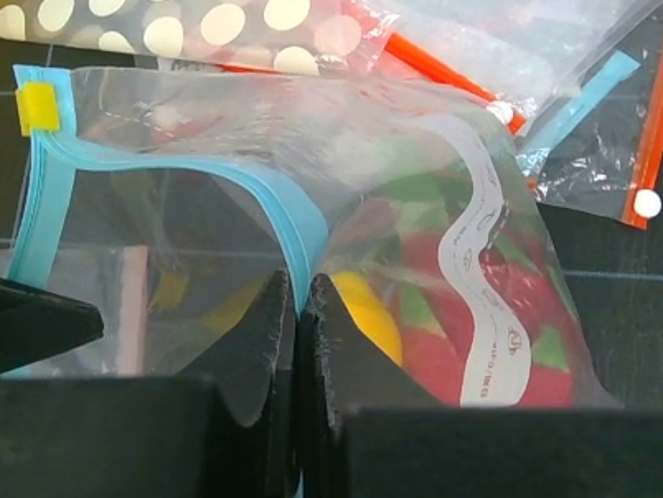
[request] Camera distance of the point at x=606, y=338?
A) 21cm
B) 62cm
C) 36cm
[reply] C
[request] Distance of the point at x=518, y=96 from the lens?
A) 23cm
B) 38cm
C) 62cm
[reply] B
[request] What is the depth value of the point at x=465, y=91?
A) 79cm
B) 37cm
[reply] B
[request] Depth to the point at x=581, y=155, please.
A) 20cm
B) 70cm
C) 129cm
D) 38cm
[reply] D
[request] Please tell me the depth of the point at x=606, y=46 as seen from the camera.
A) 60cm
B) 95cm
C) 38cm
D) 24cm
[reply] C
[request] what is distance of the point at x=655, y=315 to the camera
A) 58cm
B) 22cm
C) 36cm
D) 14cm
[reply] C
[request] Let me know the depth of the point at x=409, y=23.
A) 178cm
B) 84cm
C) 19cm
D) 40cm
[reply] D
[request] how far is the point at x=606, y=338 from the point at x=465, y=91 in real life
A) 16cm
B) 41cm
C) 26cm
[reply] A
